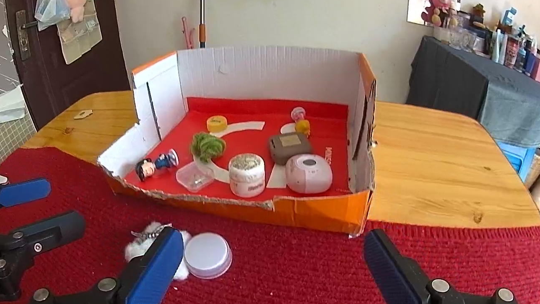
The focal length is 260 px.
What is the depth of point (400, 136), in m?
0.354
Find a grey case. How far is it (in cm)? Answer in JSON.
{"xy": [289, 147], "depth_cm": 29.1}
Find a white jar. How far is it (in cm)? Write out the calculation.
Location: (247, 173)
Edge pixels: (229, 175), (265, 175)
Apparent span = 265 − 229 = 36 px
Actual span ≈ 3.5 cm
Depth = focal length × actual span / apparent span = 260 × 3.5 / 36 = 25.3 cm
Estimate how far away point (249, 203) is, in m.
0.183
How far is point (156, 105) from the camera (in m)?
0.331
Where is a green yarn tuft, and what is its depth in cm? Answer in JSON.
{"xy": [208, 146], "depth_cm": 29.1}
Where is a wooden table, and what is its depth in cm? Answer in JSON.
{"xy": [442, 162], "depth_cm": 30.0}
